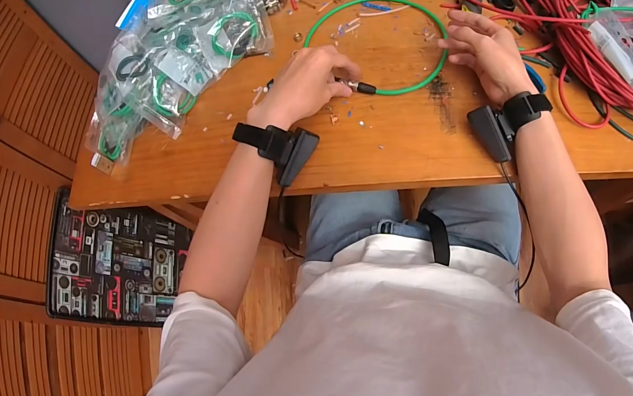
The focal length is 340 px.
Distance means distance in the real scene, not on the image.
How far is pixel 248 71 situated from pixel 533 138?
0.434 metres

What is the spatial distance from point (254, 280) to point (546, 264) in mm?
1059

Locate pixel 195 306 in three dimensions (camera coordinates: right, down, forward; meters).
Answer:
(-0.129, 0.108, 0.328)

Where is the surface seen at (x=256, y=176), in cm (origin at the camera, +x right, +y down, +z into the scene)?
(-6.5, -2.3, 36.8)

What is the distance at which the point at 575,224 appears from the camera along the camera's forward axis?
288 millimetres

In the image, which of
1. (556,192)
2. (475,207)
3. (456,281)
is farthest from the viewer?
(475,207)

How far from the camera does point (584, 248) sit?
11.04 inches

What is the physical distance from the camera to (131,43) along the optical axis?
512 mm

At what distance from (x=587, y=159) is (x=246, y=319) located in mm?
1209

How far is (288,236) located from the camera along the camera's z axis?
3.996ft

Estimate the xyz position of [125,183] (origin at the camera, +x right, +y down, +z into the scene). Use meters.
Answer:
(-0.340, -0.025, 0.536)

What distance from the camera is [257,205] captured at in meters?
0.382

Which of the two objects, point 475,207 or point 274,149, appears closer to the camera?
point 274,149

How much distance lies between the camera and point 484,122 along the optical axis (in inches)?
14.14

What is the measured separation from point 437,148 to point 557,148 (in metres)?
0.149

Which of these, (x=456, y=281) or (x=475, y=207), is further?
(x=475, y=207)

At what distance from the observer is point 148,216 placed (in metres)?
1.249

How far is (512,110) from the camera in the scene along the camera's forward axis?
0.334 m

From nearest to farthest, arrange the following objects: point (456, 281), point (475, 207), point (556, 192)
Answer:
point (556, 192), point (456, 281), point (475, 207)

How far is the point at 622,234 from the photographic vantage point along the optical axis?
2.913ft

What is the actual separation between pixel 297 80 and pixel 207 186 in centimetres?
21.1

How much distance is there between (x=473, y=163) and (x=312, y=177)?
20.3 cm
